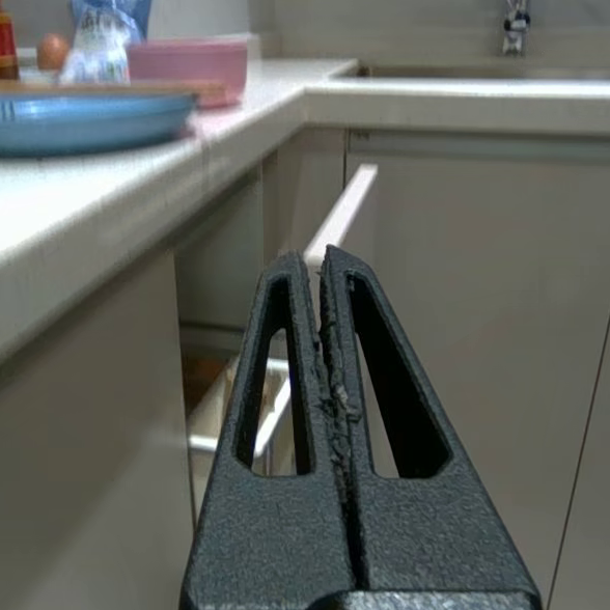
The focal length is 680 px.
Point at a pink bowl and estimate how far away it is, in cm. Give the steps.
Position in the image: (179, 58)
Opposite edges: (131, 73), (246, 73)
Apparent span = 246 - 131 = 115 px
True span: about 10.3 cm
Depth = focal length * true span / apparent span = 680 * 10.3 / 115 = 60.9 cm
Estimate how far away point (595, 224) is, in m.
0.741
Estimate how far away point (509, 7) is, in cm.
111.8
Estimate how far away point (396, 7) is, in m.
1.183
